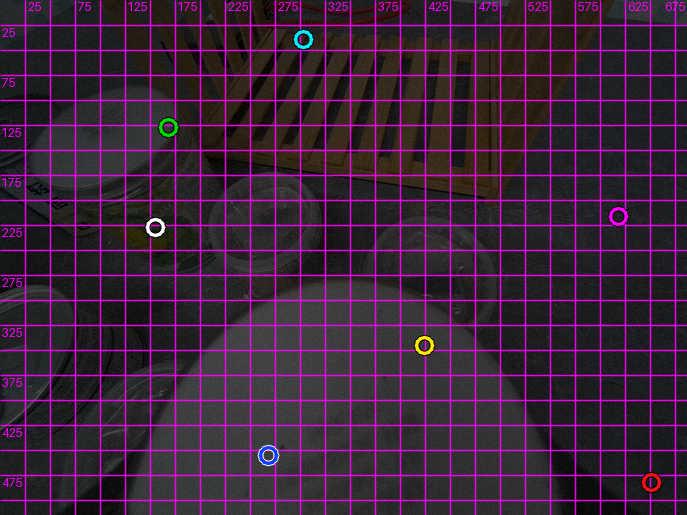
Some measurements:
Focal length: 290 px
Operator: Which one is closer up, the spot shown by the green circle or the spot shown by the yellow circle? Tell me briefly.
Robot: The spot shown by the yellow circle is the nearer one.
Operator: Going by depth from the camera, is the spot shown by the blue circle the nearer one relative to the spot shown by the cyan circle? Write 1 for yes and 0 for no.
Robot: 1
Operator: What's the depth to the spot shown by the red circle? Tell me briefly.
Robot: 6.4 in from the camera.
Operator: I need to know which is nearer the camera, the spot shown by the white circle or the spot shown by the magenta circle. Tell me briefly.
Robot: That's the spot shown by the white circle.
